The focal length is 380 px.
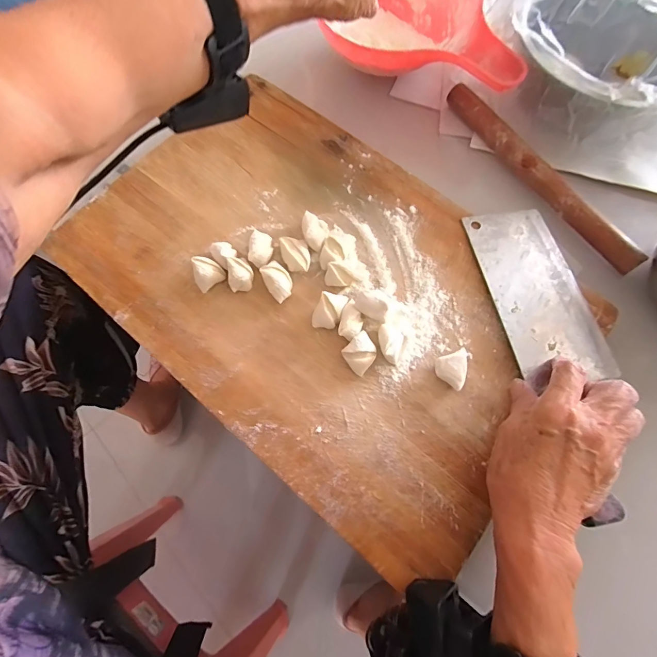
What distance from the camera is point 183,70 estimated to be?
0.755ft

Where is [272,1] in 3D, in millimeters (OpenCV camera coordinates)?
(-37, -212, 246)

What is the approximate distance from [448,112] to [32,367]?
1.729 feet

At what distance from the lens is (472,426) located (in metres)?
0.32

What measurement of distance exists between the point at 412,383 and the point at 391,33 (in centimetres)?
44.3

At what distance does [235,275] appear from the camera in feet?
1.13

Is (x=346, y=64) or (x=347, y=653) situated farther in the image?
(x=347, y=653)

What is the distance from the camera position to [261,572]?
0.69 meters

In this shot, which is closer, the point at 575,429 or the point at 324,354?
the point at 575,429

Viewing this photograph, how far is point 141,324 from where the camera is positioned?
0.35m

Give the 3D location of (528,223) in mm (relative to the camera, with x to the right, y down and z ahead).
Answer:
(201, -106, 381)

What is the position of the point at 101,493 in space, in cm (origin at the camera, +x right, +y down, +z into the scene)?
(-42.5, 30.9, 71.2)

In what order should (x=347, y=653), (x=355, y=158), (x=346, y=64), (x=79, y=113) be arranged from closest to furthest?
(x=79, y=113)
(x=355, y=158)
(x=346, y=64)
(x=347, y=653)

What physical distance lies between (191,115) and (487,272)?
0.28m

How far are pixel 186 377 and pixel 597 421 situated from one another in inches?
12.38

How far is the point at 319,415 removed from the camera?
1.048 ft

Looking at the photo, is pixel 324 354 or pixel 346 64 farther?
pixel 346 64

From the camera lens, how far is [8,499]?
32.9 centimetres

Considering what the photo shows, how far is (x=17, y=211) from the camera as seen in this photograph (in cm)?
16.8

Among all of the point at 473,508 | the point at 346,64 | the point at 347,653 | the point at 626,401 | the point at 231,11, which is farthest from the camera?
the point at 347,653

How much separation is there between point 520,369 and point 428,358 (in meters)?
0.08

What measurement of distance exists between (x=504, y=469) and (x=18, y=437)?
40.6 cm

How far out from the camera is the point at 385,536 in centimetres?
29.3
